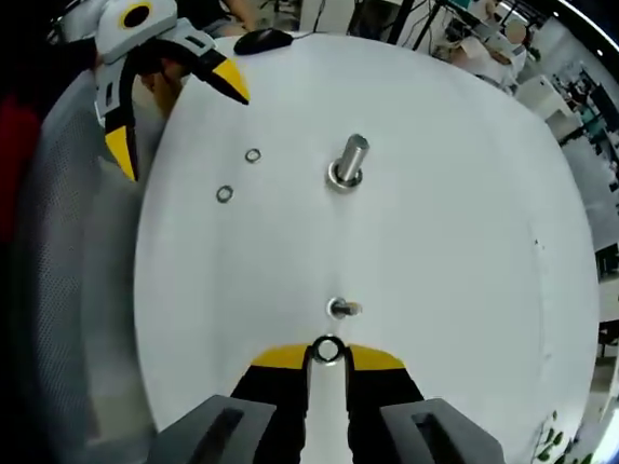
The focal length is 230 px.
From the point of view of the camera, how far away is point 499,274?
22.9cm

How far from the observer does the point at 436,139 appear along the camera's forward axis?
11.19 inches

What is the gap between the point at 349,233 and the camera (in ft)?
0.740

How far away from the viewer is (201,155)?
240 millimetres

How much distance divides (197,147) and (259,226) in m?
0.136

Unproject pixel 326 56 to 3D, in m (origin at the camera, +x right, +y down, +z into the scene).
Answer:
(0.027, -0.321, 0.327)

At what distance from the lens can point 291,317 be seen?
197mm

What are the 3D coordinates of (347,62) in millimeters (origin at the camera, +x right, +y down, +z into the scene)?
(64, -309, 326)

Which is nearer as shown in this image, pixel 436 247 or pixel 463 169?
pixel 436 247

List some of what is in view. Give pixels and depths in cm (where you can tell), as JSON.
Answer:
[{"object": "white table", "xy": [473, 199], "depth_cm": 25.9}, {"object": "loose washer", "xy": [254, 157], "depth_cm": 24.4}, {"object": "small bolt", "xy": [340, 308], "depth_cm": 18.8}, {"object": "held washer", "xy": [327, 351]}, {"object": "large bolt", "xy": [346, 161], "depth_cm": 19.9}]

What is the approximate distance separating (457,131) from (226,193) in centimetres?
36.6

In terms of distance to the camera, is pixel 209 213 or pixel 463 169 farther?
pixel 463 169

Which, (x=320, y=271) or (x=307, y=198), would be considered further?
(x=307, y=198)

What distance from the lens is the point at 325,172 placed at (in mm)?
245

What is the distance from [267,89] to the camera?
0.284 metres

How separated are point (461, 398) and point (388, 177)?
0.292m

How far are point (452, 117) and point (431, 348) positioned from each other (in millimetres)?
371

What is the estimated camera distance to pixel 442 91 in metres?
0.337
